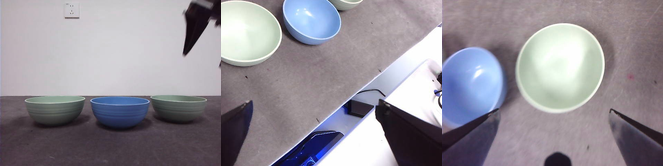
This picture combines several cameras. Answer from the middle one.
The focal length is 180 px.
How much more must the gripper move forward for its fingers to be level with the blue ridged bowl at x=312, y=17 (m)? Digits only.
0.384

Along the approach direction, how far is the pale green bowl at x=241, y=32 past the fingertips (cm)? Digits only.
27.9

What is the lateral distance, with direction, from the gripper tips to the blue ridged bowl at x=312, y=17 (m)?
left 0.010

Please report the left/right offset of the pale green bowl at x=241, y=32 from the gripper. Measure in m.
left 0.155

